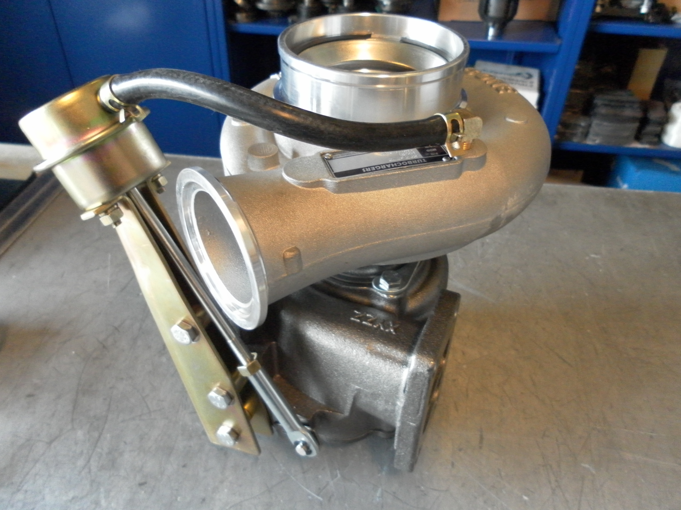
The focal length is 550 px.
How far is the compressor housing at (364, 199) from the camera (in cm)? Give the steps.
Endpoints: (189, 248), (539, 113)
True span ≈ 22.0 cm
Apparent span = √((539 − 189)² + (248 − 113)²) = 375 px
Depth = focal length × true span / apparent span = 550 × 22.0 / 375 = 32.3 cm
